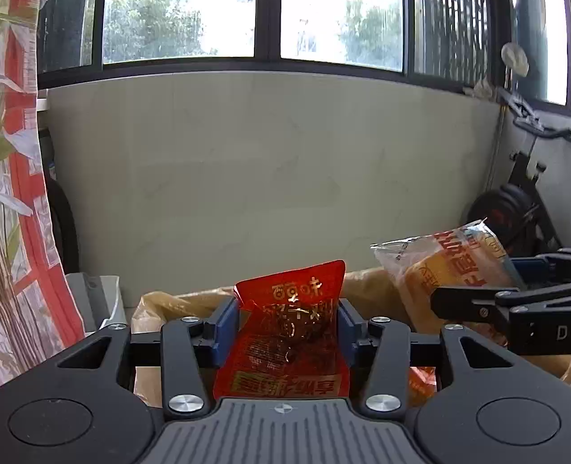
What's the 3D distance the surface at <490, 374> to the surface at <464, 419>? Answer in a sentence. As the crow flies, the surface at <490, 374> to the surface at <464, 419> is 1.8 centimeters.
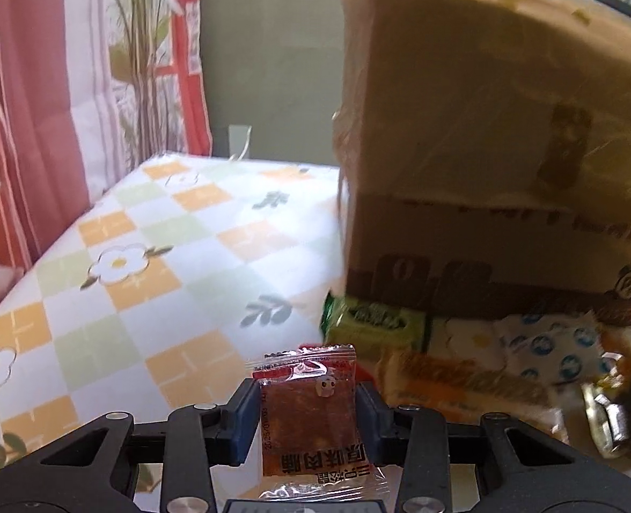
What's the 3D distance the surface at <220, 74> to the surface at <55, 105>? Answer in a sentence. As the crow flies, the surface at <220, 74> to the surface at <55, 105> is 105.3 centimeters.
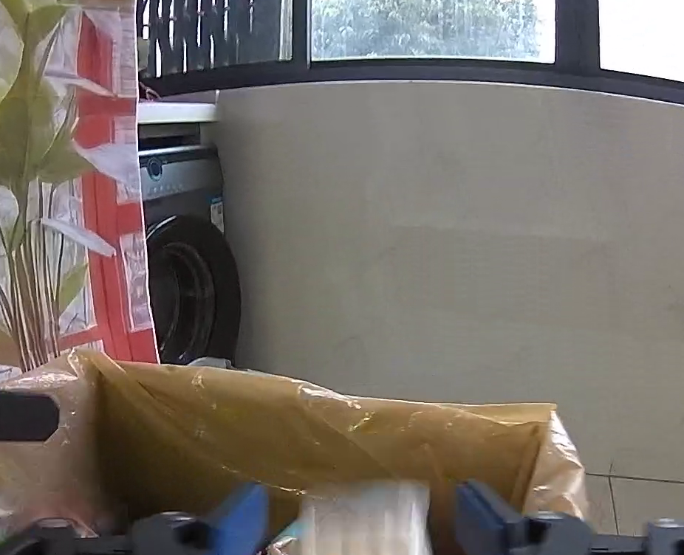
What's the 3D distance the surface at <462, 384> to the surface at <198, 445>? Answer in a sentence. As the crow flies, the surface at <462, 384> to the surface at <198, 445> is 114.7 centimeters.
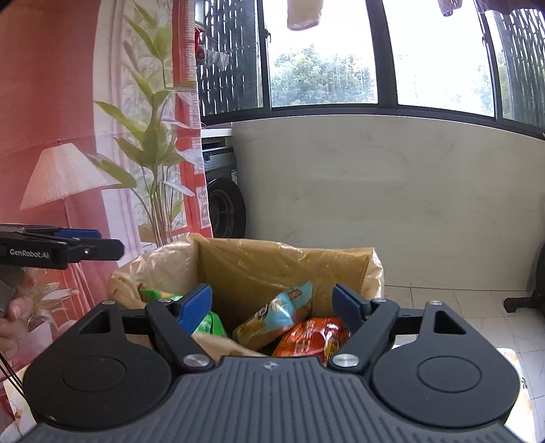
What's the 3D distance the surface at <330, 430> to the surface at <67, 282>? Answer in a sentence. As the crow flies, the surface at <330, 430> to the surface at <67, 282> is 65.0 centimeters.
